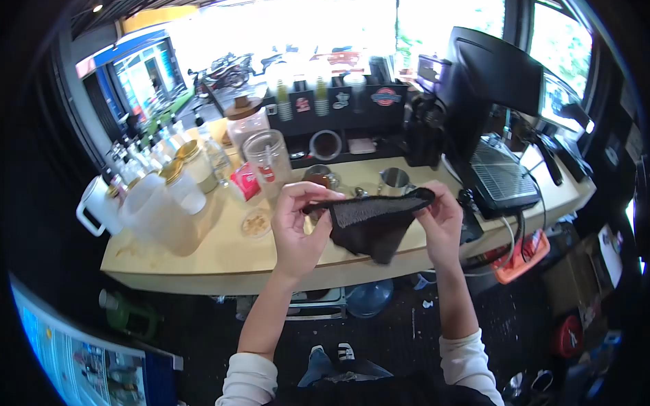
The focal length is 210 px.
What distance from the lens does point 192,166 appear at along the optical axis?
21.62 inches

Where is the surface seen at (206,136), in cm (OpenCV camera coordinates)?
(-33.7, -19.0, 51.2)

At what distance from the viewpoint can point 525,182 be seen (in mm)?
446

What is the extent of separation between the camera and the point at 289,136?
633mm

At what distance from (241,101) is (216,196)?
12.16 inches

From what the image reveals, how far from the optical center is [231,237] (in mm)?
523

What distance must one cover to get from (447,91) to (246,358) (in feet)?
2.50

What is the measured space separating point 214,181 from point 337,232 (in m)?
0.47

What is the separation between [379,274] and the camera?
588mm

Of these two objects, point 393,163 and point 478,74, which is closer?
point 478,74

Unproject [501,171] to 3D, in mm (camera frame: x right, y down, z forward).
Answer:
(540, -103, 472)

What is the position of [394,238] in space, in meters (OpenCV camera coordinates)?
(0.116, 0.059, 0.335)

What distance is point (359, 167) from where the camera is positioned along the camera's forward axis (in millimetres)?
664

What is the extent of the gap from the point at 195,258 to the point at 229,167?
0.31 meters

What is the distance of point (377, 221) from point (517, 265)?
121.1 centimetres

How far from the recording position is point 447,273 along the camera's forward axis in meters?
0.24

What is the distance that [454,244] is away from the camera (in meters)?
0.23

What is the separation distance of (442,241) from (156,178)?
55.9cm

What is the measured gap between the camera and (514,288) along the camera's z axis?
1.05m
